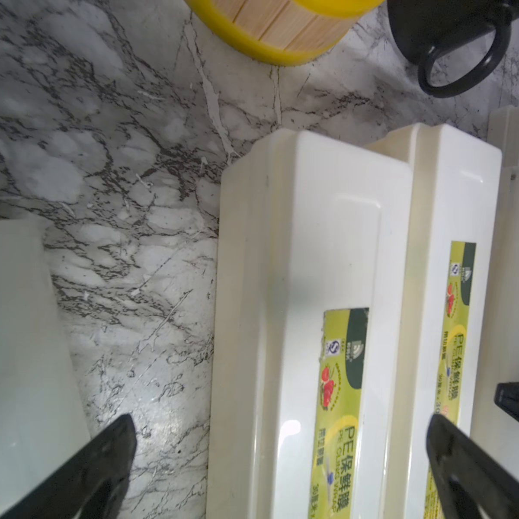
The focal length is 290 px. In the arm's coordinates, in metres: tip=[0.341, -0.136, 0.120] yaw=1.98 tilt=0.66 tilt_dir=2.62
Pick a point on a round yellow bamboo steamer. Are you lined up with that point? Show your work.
Round yellow bamboo steamer: at (277, 27)
Where the gripper would land if it went straight down: (186, 333)
Offset right in the picture ≈ 0.046 m
Offset up in the picture ≈ 0.170 m
Picture right, in the arm's axes = (cos(yaw), sin(yaw)) = (cos(1.98), sin(1.98)) = (-0.398, 0.917)
Picture up, in the arm's axes = (-sin(yaw), cos(yaw)) = (-0.917, -0.398)
Move = offset right * picture right + offset up * picture up = 0.046 * (-0.398, 0.917) + 0.170 * (-0.917, -0.398) = (-0.174, -0.025) m
Target = tip + move = (0.341, -0.136) + (-0.174, -0.025) = (0.167, -0.161) m
Length of the move = sqrt((-0.174)^2 + (-0.025)^2) = 0.176 m
Lined up (within 0.02 m)? 0.176 >= 0.02, so no
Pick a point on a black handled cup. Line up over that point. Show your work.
Black handled cup: at (434, 18)
Where the gripper would land if it went straight down: (186, 333)
Offset right in the picture ≈ 0.185 m
Offset up in the picture ≈ 0.215 m
Picture right, in the arm's axes = (cos(yaw), sin(yaw)) = (cos(1.98), sin(1.98)) = (-0.398, 0.917)
Picture up, in the arm's axes = (-sin(yaw), cos(yaw)) = (-0.917, -0.398)
Move = offset right * picture right + offset up * picture up = 0.185 * (-0.398, 0.917) + 0.215 * (-0.917, -0.398) = (-0.271, 0.084) m
Target = tip + move = (0.341, -0.136) + (-0.271, 0.084) = (0.070, -0.052) m
Length of the move = sqrt((-0.271)^2 + 0.084^2) = 0.284 m
Lined up to begin with (within 0.02 m)? 0.284 >= 0.02, so no
